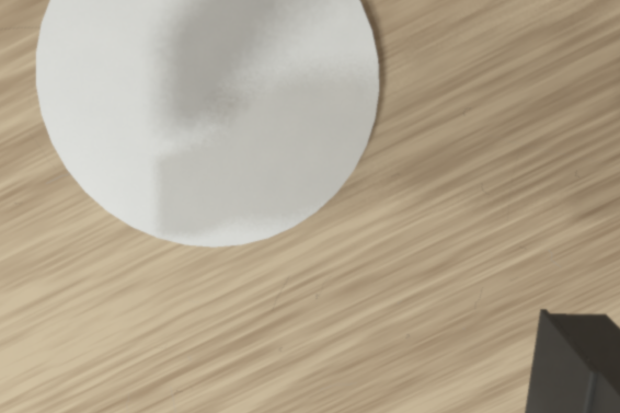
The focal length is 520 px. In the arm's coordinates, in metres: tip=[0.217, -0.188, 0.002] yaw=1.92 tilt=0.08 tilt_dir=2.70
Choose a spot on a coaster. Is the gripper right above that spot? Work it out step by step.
Coaster: pixel (207, 75)
Spot straight below the gripper: (259, 237)
Offset right in the image ≈ -0.014 m
Offset up in the image ≈ 0.051 m
Image right, in the arm's axes = (cos(yaw), sin(yaw)) = (cos(1.92), sin(1.92)) = (-0.342, 0.940)
Image up, in the arm's axes = (-sin(yaw), cos(yaw)) = (-0.940, -0.342)
Move = offset right × image right + offset up × image up = -0.014 × (-0.342, 0.940) + 0.051 × (-0.940, -0.342) = (-0.043, -0.031) m
Goal = tip + move = (0.217, -0.188) + (-0.043, -0.031) = (0.174, -0.219) m
Length of the move = √((-0.043)² + (-0.031)²) = 0.053 m
Lined up (within 0.02 m)? 0.053 ≥ 0.02, so no
